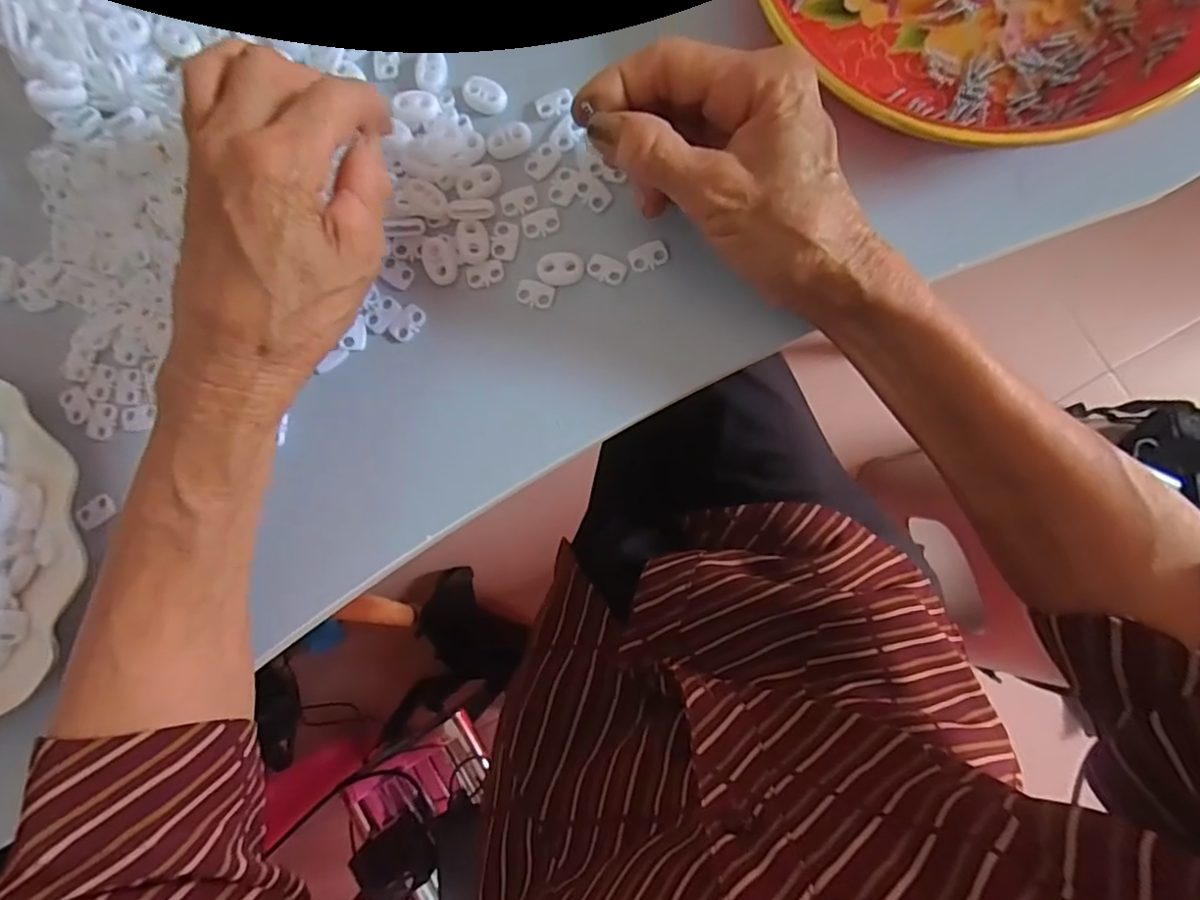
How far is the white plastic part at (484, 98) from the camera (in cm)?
29.0
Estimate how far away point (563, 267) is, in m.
0.28
